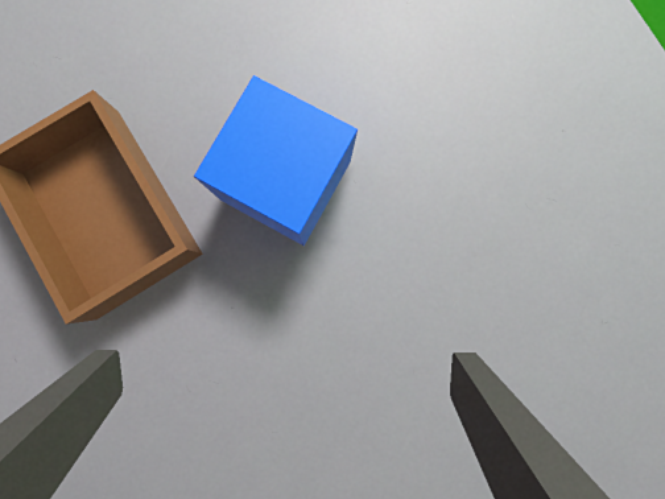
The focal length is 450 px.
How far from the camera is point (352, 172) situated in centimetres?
26.9

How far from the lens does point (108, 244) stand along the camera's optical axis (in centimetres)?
25.9

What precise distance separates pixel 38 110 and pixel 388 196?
224mm

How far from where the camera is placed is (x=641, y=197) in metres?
0.273

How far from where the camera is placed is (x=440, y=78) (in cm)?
27.6

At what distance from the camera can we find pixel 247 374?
0.845 feet

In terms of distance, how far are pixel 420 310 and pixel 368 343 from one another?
3.5 cm

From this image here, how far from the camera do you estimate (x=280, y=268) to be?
263 millimetres

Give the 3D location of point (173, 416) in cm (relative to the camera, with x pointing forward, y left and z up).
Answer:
(25.4, 9.1, -9.5)

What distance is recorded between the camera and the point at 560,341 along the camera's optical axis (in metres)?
0.264

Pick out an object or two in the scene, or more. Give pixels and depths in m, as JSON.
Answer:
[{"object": "tray", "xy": [89, 209], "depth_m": 0.260}, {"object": "block", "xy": [277, 160], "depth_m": 0.210}]

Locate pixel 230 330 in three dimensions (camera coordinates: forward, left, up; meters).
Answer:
(0.259, 0.060, -0.047)

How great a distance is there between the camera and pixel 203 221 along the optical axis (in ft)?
0.867

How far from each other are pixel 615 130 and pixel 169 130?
0.889 ft
